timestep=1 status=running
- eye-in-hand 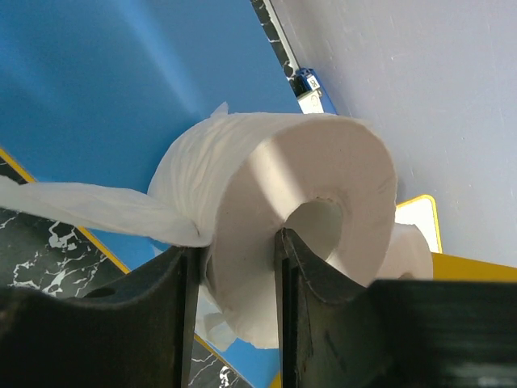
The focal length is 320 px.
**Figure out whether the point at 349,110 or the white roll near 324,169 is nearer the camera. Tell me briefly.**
The white roll near 324,169, I think.

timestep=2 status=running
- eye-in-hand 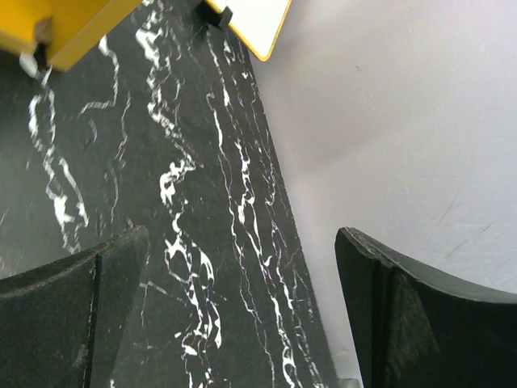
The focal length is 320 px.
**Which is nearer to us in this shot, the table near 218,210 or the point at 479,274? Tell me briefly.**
The table near 218,210 is the nearer one.

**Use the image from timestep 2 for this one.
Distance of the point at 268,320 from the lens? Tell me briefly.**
Depth: 12.9 inches.

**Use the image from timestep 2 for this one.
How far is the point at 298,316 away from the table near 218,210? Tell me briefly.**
I'd say 6.8 inches.

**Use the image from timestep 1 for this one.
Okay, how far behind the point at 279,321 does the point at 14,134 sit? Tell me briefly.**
The point at 14,134 sits 1.4 inches further back.

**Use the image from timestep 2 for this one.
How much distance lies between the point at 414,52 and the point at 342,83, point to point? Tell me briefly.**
About 4.2 inches.

